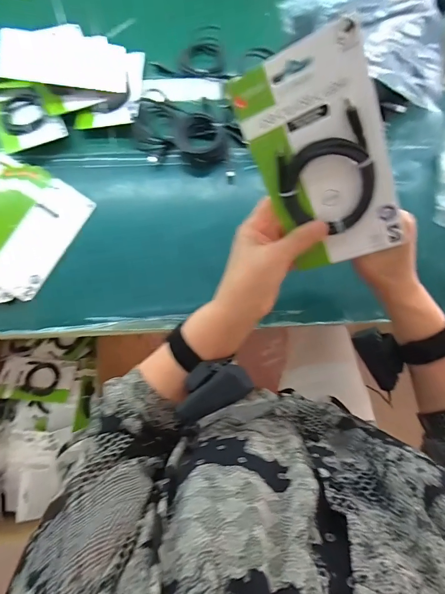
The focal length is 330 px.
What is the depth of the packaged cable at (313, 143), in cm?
27.7
